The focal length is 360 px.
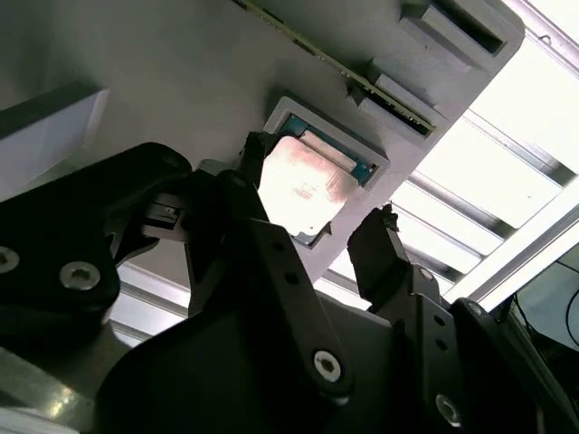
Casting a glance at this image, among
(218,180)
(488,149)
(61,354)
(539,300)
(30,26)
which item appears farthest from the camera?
(539,300)

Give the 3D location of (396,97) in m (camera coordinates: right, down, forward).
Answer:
(0.042, -0.045, 0.137)

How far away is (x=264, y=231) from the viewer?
8.9 centimetres

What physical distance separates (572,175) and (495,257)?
2.32 inches

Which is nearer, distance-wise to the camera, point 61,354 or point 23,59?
point 61,354

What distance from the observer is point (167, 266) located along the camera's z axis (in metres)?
0.215

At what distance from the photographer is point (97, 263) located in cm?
6.7

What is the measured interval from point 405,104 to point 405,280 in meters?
0.068

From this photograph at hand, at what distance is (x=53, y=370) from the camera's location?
5.5 centimetres

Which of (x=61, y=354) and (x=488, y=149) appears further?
(x=488, y=149)

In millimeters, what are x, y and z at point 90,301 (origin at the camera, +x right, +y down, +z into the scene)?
(-33, 15, 60)

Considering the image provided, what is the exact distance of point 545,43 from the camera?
0.152m

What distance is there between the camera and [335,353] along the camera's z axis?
0.216 ft

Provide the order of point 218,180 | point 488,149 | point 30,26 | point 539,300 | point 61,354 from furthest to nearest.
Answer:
point 539,300
point 488,149
point 30,26
point 218,180
point 61,354

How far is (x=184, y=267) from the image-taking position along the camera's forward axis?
0.215 meters

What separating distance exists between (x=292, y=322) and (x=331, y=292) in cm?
17.1

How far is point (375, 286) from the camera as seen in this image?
0.410 feet

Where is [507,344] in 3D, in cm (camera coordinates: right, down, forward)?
(6.0, 3.5, 9.6)

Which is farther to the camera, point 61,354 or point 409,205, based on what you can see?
point 409,205

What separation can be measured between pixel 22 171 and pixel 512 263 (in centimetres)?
25.1

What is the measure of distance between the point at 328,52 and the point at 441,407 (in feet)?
0.438

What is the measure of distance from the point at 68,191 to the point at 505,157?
7.43 inches

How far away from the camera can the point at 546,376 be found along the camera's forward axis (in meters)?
0.958
